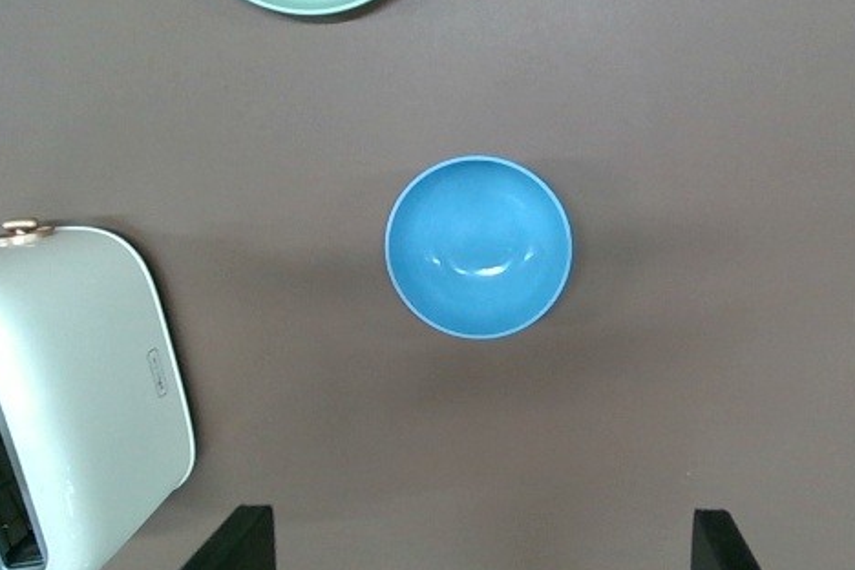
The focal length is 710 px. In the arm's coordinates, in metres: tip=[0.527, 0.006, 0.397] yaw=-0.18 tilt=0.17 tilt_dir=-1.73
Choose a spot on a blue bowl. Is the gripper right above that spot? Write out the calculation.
Blue bowl: at (479, 249)
Spot straight below the gripper: (516, 209)
Offset right in the picture ≈ -0.030 m
Offset up in the picture ≈ -0.032 m
Picture right, in the arm's axes = (cos(yaw), sin(yaw)) = (cos(-0.18), sin(-0.18)) = (0.984, -0.179)
Picture up, in the arm's axes = (-sin(yaw), cos(yaw)) = (0.179, 0.984)
Move = offset right × picture right + offset up × picture up = -0.030 × (0.984, -0.179) + (-0.032) × (0.179, 0.984) = (-0.035, -0.026) m
Target = tip + move = (0.527, 0.006) + (-0.035, -0.026) = (0.492, -0.020) m
Length of the move = √((-0.035)² + (-0.026)²) = 0.044 m
Lined up (within 0.02 m)? 0.044 ≥ 0.02, so no
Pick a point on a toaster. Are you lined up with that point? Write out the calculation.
Toaster: at (64, 411)
Spot straight below the gripper: (516, 209)
Offset right in the picture ≈ -0.277 m
Offset up in the picture ≈ -0.095 m
Picture right, in the arm's axes = (cos(yaw), sin(yaw)) = (cos(-0.18), sin(-0.18)) = (0.984, -0.179)
Picture up, in the arm's axes = (-sin(yaw), cos(yaw)) = (0.179, 0.984)
Move = offset right × picture right + offset up × picture up = -0.277 × (0.984, -0.179) + (-0.095) × (0.179, 0.984) = (-0.290, -0.044) m
Target = tip + move = (0.527, 0.006) + (-0.290, -0.044) = (0.237, -0.038) m
Length of the move = √((-0.290)² + (-0.044)²) = 0.293 m
Lined up (within 0.02 m)? 0.293 ≥ 0.02, so no
